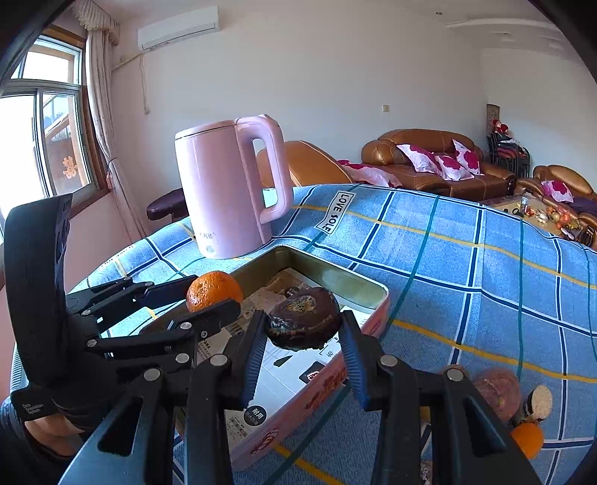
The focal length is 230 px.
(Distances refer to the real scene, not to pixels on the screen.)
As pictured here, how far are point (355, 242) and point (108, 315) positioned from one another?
0.310m

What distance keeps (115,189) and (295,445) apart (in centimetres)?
217.3

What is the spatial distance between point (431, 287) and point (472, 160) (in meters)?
2.964

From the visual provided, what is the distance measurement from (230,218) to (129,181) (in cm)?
222.3

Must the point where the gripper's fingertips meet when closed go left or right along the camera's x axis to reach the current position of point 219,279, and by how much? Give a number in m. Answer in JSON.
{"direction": "left", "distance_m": 0.064}

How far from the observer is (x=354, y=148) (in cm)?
226.5

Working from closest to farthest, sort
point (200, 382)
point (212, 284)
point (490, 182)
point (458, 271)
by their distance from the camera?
1. point (200, 382)
2. point (212, 284)
3. point (458, 271)
4. point (490, 182)

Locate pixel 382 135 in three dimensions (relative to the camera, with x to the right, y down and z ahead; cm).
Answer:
(92.7, -137.8, 223.4)

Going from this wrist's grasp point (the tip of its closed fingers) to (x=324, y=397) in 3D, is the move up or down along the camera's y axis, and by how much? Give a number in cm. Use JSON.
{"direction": "down", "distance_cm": 7.0}

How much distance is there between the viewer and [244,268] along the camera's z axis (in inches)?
9.83

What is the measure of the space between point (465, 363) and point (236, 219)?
34.7 centimetres

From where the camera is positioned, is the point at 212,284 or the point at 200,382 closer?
the point at 200,382

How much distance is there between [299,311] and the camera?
11.0cm

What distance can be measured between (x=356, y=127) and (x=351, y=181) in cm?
155.5

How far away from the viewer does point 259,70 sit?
161.9 centimetres

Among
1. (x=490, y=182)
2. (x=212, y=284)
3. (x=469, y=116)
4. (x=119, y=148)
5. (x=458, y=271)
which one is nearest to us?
(x=212, y=284)

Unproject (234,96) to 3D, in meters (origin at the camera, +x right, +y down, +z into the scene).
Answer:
(-0.627, -1.499, 1.690)

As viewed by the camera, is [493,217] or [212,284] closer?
[212,284]

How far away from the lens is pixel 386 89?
6.540 ft

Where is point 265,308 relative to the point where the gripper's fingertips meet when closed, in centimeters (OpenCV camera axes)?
(-4.1, 2.1, 12.2)

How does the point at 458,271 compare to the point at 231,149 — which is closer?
the point at 458,271

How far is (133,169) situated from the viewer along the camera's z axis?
5.514 feet

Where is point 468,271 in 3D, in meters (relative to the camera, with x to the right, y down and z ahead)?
(0.213, 0.018, 0.235)

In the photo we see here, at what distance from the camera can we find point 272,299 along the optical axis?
262mm

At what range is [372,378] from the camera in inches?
2.70

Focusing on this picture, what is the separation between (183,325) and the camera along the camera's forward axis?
0.385 ft

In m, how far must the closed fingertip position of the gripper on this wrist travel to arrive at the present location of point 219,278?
0.078
